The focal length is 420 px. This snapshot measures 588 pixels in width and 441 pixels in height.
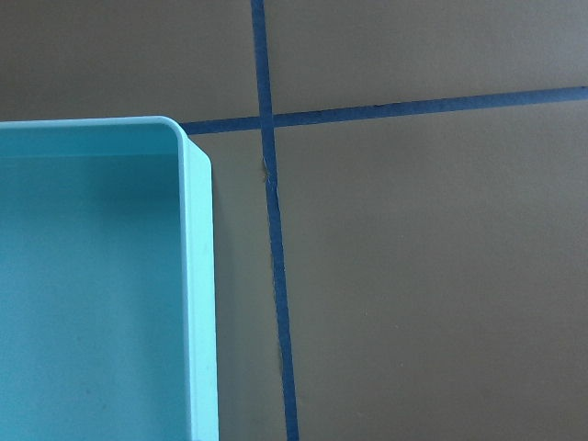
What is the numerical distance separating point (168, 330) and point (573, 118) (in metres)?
0.368

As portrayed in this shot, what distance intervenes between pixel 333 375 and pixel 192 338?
0.477ft

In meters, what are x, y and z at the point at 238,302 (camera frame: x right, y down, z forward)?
(-0.047, 0.069, 0.352)

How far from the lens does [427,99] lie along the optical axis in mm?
338

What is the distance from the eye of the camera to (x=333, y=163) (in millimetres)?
344

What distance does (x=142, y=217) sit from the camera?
0.349 m

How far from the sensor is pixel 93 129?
255mm

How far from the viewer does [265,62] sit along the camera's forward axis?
1.122 ft

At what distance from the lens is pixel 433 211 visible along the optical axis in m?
0.342

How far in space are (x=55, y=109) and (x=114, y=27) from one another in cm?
8.3

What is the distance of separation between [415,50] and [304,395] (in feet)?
0.965

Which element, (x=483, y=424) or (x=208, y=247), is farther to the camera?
(x=483, y=424)

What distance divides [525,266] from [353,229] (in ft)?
0.463

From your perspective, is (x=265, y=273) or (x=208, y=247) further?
(x=265, y=273)

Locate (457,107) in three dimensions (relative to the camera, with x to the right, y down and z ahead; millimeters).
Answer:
(129, -89, 338)

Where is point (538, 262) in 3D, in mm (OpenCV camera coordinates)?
(196, 35, 341)

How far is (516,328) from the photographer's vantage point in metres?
0.344

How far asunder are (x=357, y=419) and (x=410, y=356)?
2.71 inches

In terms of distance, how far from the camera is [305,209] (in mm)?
346

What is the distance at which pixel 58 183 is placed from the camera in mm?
350
